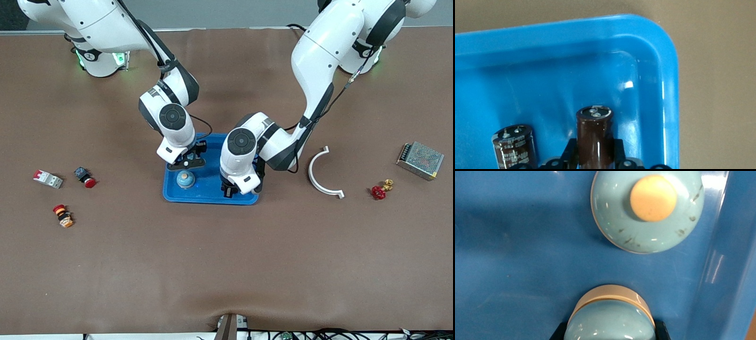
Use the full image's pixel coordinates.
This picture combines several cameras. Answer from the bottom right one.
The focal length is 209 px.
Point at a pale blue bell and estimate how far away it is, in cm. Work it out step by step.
Location: (608, 332)
Opposite edges: (564, 333), (655, 333)
Span in the image = 655 − 564 = 91 px
True span ≈ 5.4 cm
Depth = focal length × true span ÷ span in the image = 209 × 5.4 ÷ 91 = 12.4 cm
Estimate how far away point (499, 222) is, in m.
0.134
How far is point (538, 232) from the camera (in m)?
0.136
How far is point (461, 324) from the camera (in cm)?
15.3
